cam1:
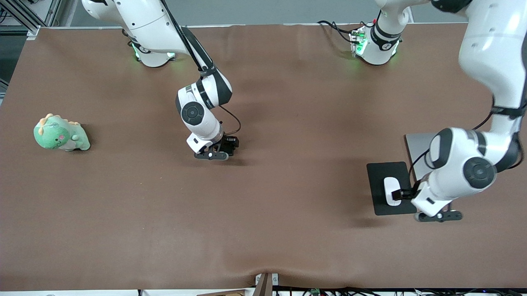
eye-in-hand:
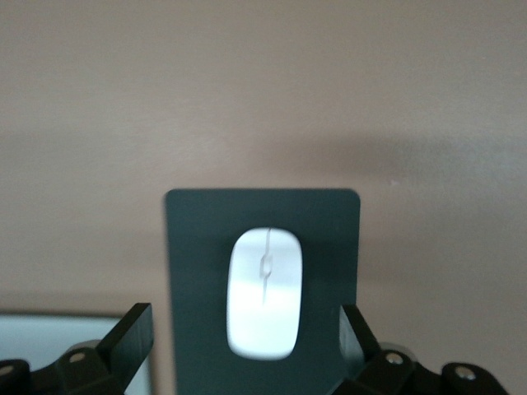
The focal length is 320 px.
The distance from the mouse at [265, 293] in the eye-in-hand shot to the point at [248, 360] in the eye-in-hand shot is 77 millimeters.
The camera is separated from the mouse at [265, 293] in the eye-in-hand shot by 259 millimeters.
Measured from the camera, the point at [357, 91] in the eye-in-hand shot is 249 millimeters away.
